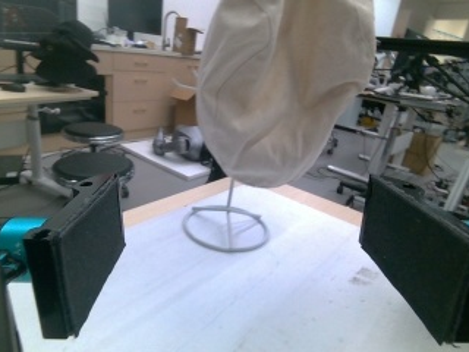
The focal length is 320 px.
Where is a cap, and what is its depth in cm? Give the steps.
Position in the image: (282, 81)
Endpoints: (197, 93), (355, 93)
Apparent span = 355 - 197 = 158 px
Physical span ≈ 16.8 cm
Depth = focal length · physical span / apparent span = 320 · 16.8 / 158 = 34.0 cm
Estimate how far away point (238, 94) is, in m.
0.338
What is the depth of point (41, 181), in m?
1.938
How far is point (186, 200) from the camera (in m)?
0.633
